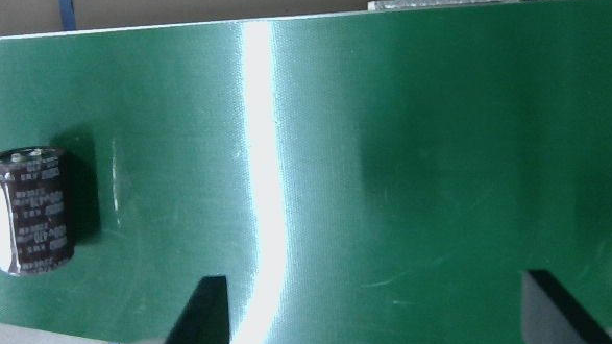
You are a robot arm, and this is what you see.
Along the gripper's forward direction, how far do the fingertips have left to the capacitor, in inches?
2.0
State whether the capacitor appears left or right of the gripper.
left
